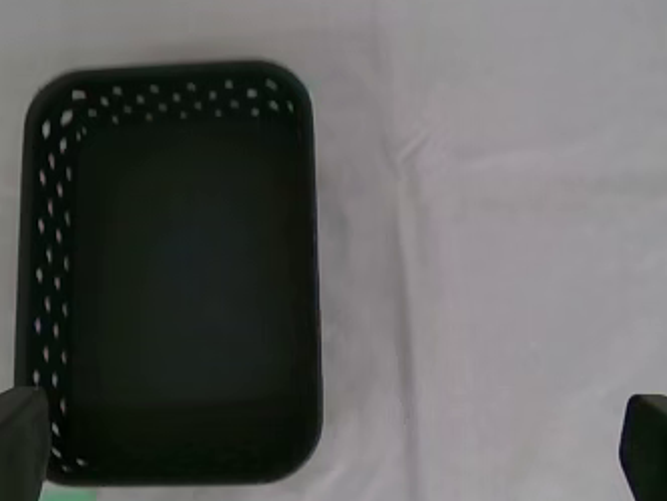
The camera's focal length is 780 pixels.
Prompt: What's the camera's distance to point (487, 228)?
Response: approx. 40.4 centimetres

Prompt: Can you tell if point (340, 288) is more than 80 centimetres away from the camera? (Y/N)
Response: N

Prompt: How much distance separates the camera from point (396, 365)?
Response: approx. 39.0 centimetres

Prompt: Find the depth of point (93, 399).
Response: approx. 38.5 centimetres

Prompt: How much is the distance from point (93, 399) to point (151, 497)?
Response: approx. 5.7 centimetres

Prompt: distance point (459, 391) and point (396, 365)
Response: approx. 3.3 centimetres

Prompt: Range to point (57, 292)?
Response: approx. 37.5 centimetres

